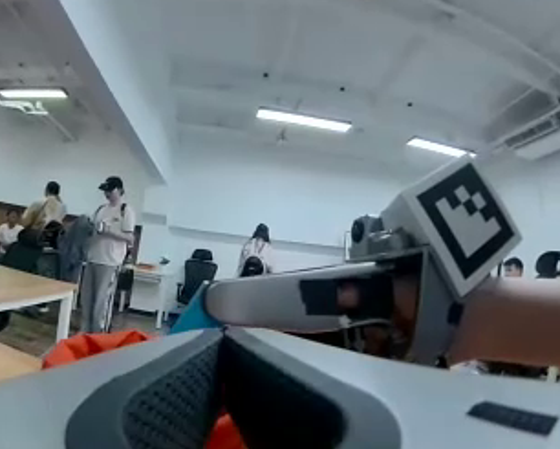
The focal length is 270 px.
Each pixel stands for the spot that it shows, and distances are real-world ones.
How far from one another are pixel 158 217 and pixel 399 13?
3.902 metres

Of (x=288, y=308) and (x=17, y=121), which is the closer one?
(x=288, y=308)

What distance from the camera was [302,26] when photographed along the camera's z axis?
8.074 feet

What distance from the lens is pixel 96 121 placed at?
3.691 metres

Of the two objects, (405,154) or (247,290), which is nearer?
(247,290)

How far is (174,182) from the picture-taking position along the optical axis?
4.046 m

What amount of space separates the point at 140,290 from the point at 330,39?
409.7cm

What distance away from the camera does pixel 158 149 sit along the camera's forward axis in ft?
10.056

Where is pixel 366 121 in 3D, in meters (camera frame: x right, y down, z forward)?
(1.295, -1.452, 3.858)

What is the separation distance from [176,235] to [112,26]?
313.4 centimetres

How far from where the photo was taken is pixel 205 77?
3.240 metres

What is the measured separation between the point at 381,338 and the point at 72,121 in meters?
5.120

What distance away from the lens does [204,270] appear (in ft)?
12.734

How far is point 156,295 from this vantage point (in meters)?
3.708

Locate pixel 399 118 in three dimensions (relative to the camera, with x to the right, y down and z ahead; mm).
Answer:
(1824, -1527, 3896)

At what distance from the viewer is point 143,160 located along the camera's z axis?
9.619ft

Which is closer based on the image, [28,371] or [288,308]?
[288,308]

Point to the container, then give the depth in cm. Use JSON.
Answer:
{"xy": [99, 345], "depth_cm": 22.8}
